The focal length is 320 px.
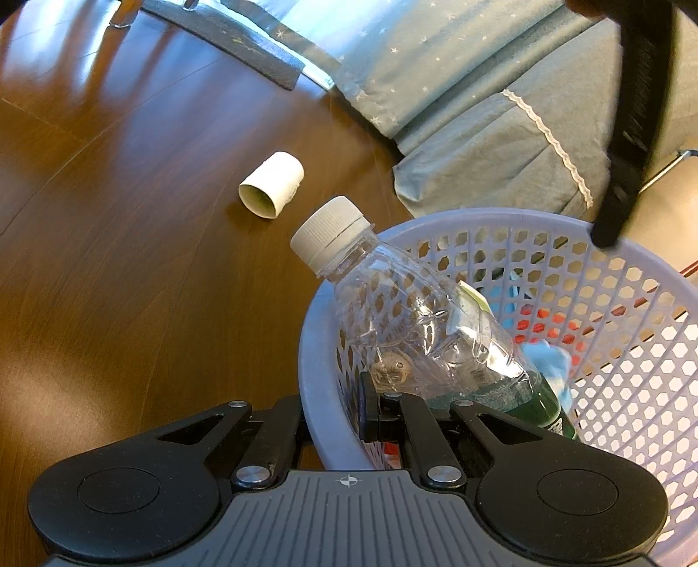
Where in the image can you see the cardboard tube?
(271, 184)

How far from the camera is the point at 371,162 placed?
750mm

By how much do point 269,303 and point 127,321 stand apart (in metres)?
0.14

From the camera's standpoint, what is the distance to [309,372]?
0.08 m

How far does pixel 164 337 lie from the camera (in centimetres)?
16.0

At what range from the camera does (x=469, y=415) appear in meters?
0.06

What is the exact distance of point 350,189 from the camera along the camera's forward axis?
1.729ft

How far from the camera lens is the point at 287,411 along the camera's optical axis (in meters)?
0.07

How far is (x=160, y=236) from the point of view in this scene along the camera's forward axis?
194 mm

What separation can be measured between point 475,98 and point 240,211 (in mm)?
872

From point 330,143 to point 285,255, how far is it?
434 mm

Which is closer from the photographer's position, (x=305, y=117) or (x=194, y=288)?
(x=194, y=288)

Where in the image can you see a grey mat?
(235, 42)

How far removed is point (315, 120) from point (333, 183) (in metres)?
0.28

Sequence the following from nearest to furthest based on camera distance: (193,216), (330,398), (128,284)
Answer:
(330,398)
(128,284)
(193,216)

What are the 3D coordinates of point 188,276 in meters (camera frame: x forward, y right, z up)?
(0.200, -0.135, -0.007)

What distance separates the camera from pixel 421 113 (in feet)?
2.61

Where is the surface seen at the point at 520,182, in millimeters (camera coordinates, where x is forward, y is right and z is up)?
(585, 551, 263)

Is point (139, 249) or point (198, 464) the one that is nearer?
point (198, 464)
